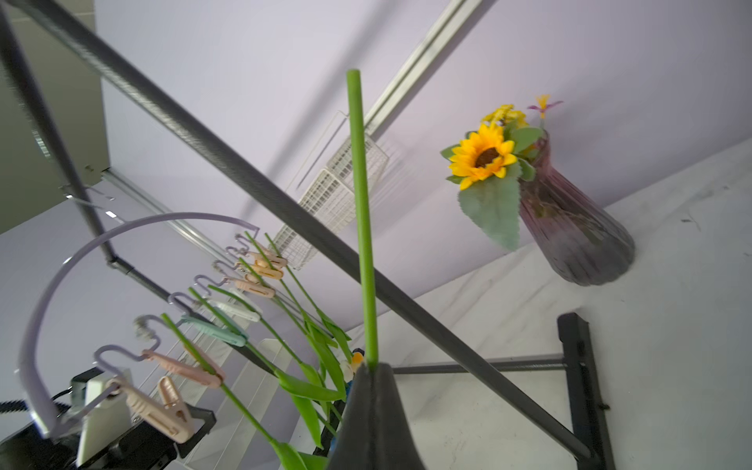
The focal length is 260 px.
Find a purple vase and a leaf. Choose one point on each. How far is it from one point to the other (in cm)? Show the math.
Purple vase: pixel (586, 243), depth ≈ 35.6 cm
Leaf: pixel (489, 201), depth ≈ 28.8 cm
Gap in the image plane ≈ 16.7 cm
Depth gap = 35.6 - 28.8 = 6.8 cm
Distance = sqrt(gap in the image plane^2 + depth gap^2) = sqrt(16.7^2 + 6.8^2) = 18.0 cm
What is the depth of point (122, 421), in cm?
30.7
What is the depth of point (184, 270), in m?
0.878
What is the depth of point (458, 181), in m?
0.327
